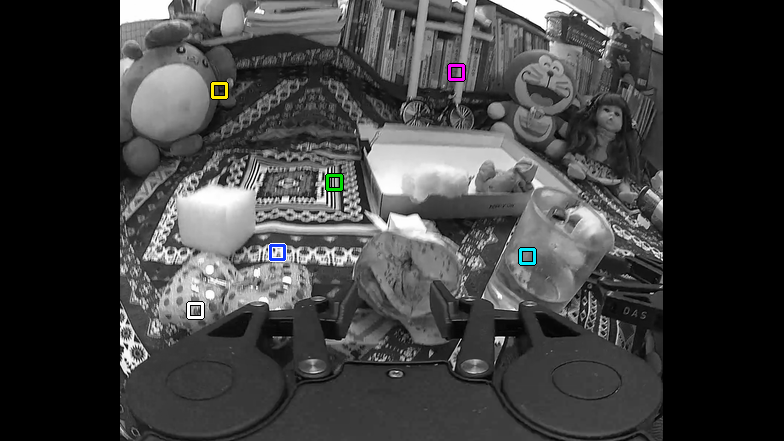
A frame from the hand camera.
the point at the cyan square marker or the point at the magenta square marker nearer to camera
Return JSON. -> {"answer": "point at the cyan square marker"}
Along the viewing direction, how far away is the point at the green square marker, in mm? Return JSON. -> {"answer_mm": 345}
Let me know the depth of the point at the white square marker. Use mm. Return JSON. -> {"answer_mm": 137}
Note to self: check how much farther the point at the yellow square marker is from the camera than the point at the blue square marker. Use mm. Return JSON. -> {"answer_mm": 175}
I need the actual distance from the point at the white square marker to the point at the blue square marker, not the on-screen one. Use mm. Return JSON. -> {"answer_mm": 107}
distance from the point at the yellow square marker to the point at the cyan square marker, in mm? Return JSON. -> {"answer_mm": 560}
